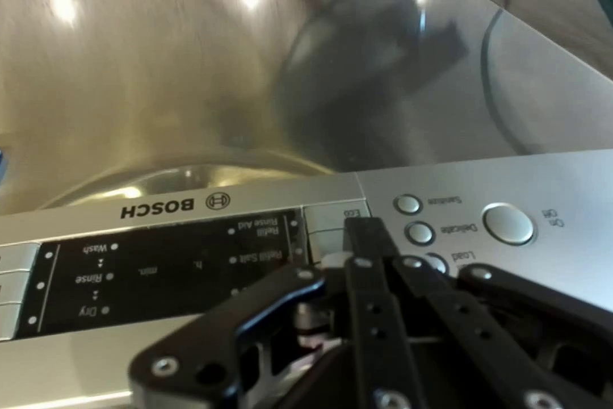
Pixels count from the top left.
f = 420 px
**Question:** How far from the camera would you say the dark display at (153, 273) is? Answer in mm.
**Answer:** 175

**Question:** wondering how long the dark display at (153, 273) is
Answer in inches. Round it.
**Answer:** 5

